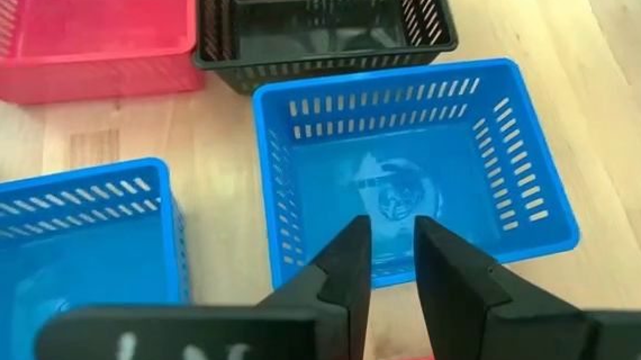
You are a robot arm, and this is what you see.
> If the camera rolled a half turn around its lens axis, which side of the image would the red basket located at column 96, row 33 be on, left or right?
right
> To get rid of the part of the red basket located at column 96, row 33 with a single half-width crop, which side should I cut away, left or right?
left
